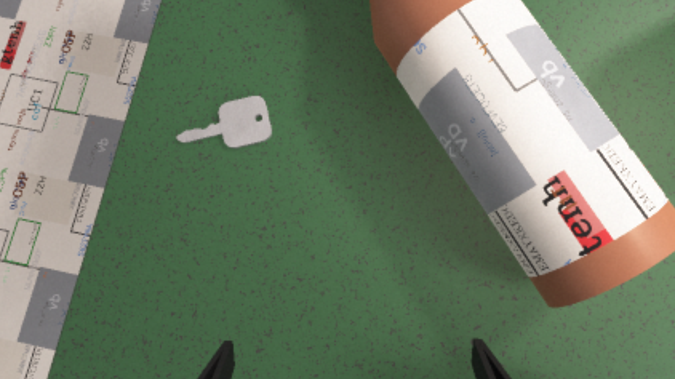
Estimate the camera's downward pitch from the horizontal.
80°
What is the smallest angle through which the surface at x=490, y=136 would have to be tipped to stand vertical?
50°
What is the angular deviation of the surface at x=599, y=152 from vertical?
73°
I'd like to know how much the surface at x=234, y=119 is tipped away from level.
0°
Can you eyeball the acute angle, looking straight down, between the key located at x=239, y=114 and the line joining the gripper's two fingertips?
13°
